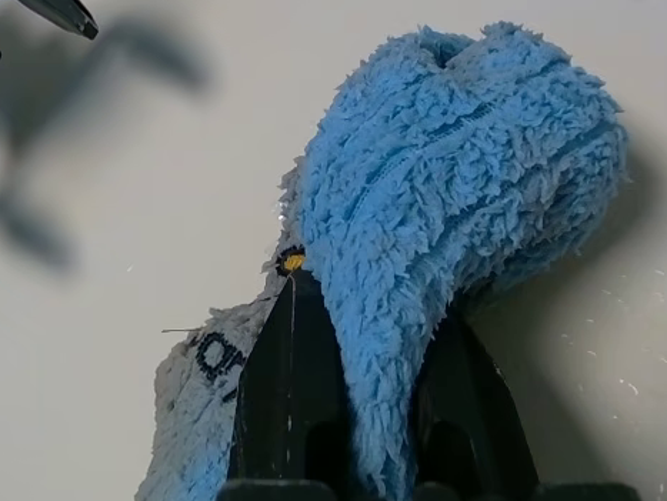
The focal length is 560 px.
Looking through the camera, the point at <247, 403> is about 8 centimeters away.
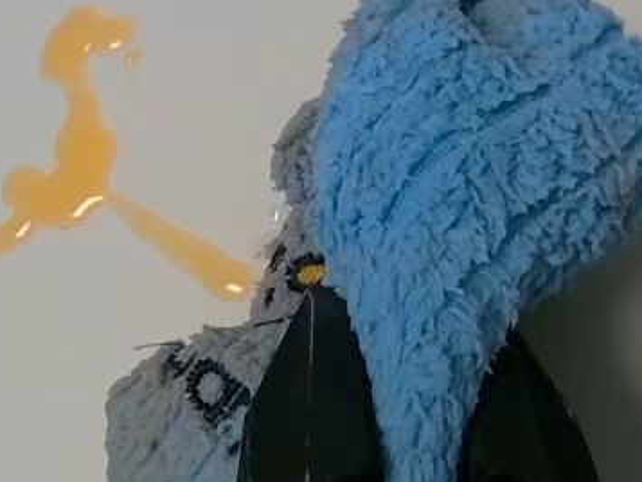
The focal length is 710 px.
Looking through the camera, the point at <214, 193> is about 18 centimeters away.
